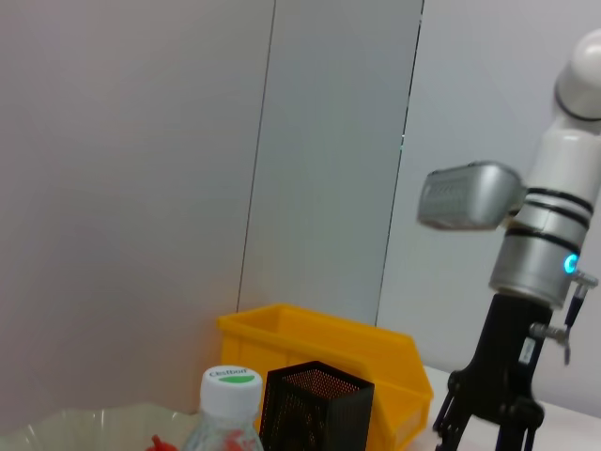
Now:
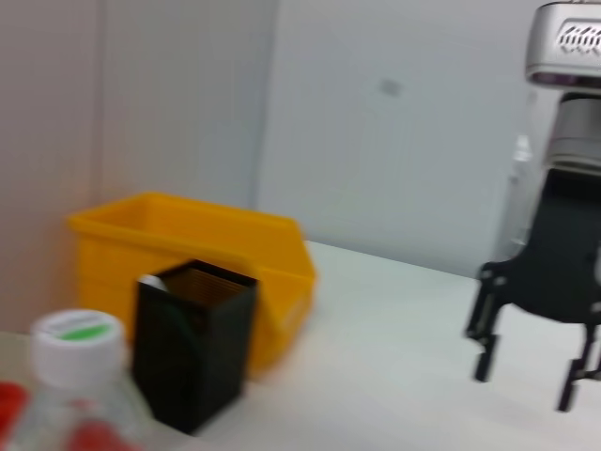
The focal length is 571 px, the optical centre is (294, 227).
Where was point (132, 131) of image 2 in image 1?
[275, 250]
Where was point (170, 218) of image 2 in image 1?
[299, 327]
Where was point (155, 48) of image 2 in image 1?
[299, 184]
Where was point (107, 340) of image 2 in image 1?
[252, 385]
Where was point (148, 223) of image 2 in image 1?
[281, 330]
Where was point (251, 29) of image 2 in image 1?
[381, 170]
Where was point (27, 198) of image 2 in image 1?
[189, 299]
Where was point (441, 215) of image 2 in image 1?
[570, 350]
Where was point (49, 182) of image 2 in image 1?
[207, 288]
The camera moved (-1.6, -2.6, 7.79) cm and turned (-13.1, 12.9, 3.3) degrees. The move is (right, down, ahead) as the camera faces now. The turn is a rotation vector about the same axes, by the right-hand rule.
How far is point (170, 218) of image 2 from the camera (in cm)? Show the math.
Same point in image 1: (299, 327)
Lens distortion: small
Without the rotation = (299, 327) rotated by (13.1, -12.9, -3.3) degrees = (171, 199)
Parallax in y = 199 − 218 = -19 px
Pixels from centre = 199 − 227 = -28 px
Depth = (focal length × move down − pixels from centre × move ahead) / parallax = (571 × (-2.6) − (-28) × 7.79) / (-19) = (-1484.6 − (-218.12)) / (-19) = -1266.48 / (-19) = 66.7 cm
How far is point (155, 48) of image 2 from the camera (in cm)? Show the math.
Same point in image 1: (299, 184)
Lens distortion: small
Without the rotation = (299, 184) rotated by (13.1, -12.9, -3.3) degrees = (158, 48)
Parallax in x = 158 − 155 = 3 px, too small to triangulate
Depth ≈ 64.3 cm
